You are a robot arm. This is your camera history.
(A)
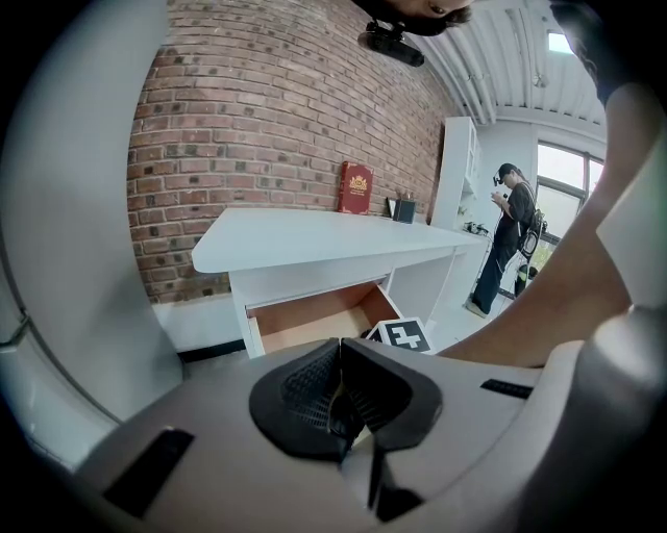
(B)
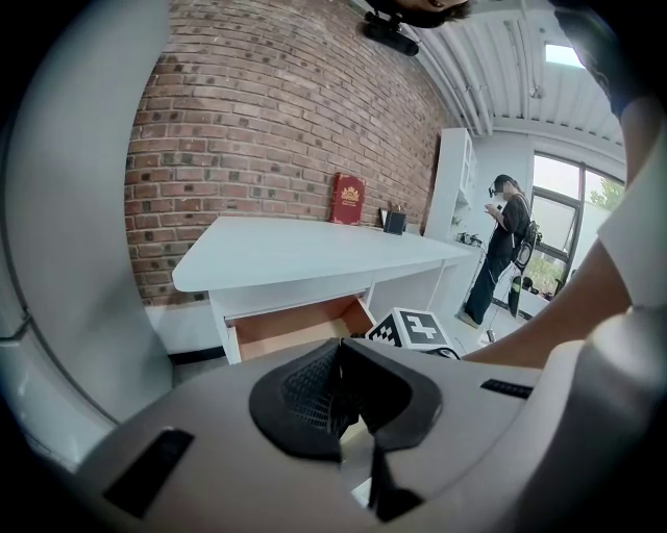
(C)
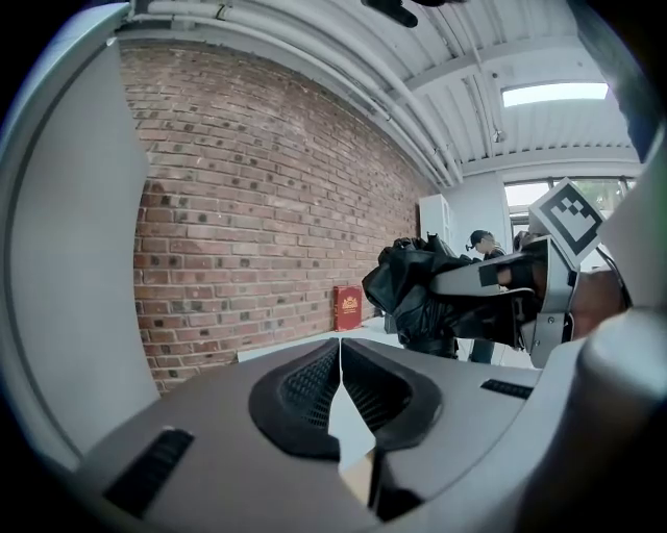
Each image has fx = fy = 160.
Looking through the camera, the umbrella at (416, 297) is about 16.1 centimeters away.
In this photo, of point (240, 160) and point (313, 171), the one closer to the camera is point (240, 160).
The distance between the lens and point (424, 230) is 163.7 centimeters.
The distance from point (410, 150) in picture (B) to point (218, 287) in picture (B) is 155.2 centimeters.
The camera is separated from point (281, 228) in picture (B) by 44.4 centimeters.
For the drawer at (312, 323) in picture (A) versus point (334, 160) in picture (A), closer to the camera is the drawer at (312, 323) in picture (A).
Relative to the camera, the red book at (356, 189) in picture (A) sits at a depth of 81.2 centimeters.
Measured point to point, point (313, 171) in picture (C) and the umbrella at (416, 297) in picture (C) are 90.3 centimeters apart.
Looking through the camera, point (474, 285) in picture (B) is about 128.5 centimeters away.
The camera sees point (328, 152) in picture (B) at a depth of 73.2 centimeters.
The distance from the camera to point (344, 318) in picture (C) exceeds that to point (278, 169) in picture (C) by 22.0 centimeters.
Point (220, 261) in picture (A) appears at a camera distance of 10.7 centimeters.
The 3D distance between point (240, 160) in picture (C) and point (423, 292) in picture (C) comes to 83.8 centimeters.
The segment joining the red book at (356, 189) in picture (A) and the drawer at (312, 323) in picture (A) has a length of 73.2 centimeters.
